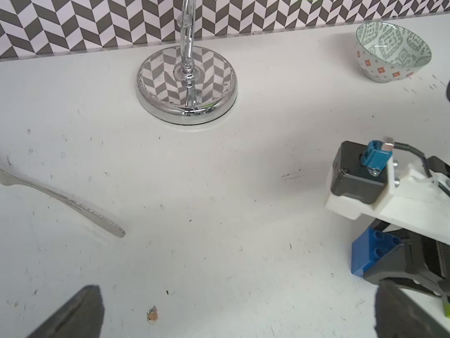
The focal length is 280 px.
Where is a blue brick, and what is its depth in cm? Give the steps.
Position in the image: (374, 242)
Edges: (351, 264), (386, 233)
Apparent size = sqrt((386 - 351)^2 + (264 - 233)^2) = 47 px
Actual size ≈ 4.4 cm
Distance from the camera = focal length * actual size / apparent size = 280 * 4.4 / 47 = 26.2 cm
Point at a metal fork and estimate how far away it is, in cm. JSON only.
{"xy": [5, 179], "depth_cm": 29.5}
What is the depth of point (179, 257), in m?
0.27
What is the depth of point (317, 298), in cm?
25.9
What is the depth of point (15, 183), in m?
0.30
